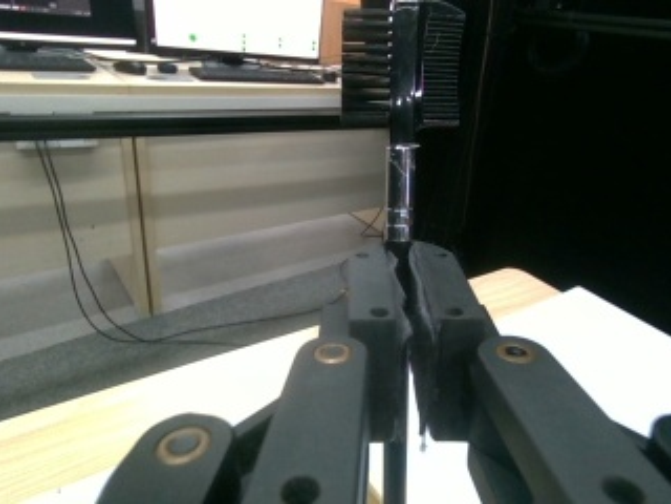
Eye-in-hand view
Input: 200 centimeters — is the spot at pixel (556, 208) closer than that to the camera?
Output: yes
Input: Checking: how far is the spot at pixel (124, 246) from my camera right now? Give it in cm. Leave out the unit.
Output: 136
Input: Estimate the distance from the camera to the spot at pixel (214, 166). Give it in cm. Leave out the unit.
Output: 143
